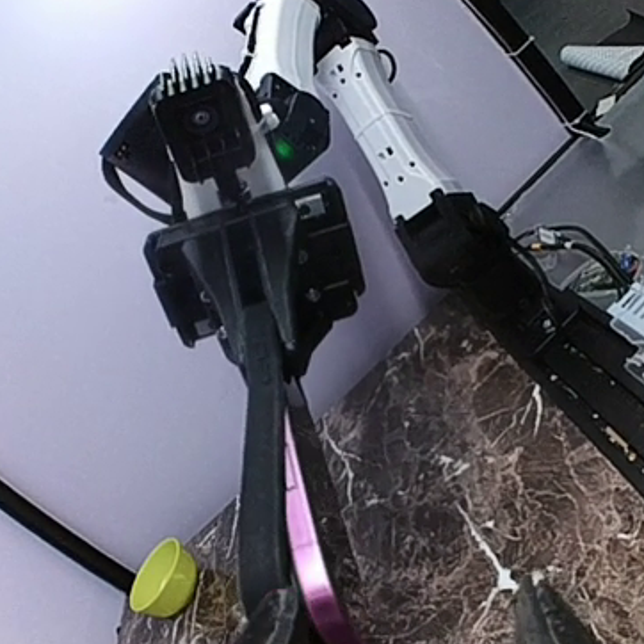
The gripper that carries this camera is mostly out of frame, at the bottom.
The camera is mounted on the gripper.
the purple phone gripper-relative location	left 2 centimeters, down 2 centimeters and forward 1 centimeter
